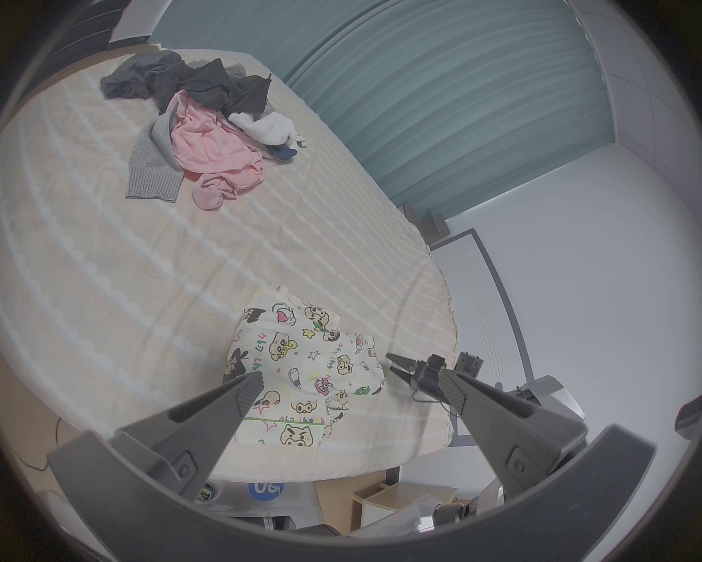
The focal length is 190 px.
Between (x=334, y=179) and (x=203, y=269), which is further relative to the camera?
(x=334, y=179)

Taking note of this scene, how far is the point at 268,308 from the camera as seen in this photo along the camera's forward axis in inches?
11.82

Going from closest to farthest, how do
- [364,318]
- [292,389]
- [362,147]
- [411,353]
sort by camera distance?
[292,389] → [364,318] → [411,353] → [362,147]

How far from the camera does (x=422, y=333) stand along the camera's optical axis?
74.5 cm

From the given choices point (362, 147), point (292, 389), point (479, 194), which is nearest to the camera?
point (292, 389)

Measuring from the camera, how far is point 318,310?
38.6 centimetres

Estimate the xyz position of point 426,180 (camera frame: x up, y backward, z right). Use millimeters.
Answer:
(863, -1444, 655)

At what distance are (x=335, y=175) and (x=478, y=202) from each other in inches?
58.66

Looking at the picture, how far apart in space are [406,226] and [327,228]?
0.881 m

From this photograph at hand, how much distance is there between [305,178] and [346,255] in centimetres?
28.4

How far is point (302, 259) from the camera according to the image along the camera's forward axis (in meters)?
0.427

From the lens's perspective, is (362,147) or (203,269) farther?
(362,147)

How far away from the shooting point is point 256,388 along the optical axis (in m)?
0.088

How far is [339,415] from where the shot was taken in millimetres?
330

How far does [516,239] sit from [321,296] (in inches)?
58.03

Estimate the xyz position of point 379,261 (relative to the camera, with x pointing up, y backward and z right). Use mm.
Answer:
(78, -748, 116)

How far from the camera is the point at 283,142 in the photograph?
406mm

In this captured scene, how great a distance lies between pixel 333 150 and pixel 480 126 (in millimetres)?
1162

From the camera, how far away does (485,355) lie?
874 millimetres

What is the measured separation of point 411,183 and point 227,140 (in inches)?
59.07

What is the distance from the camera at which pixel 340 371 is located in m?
0.360

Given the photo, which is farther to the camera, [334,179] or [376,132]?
[376,132]

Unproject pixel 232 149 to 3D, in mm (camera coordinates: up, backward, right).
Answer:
(267, -297, -239)
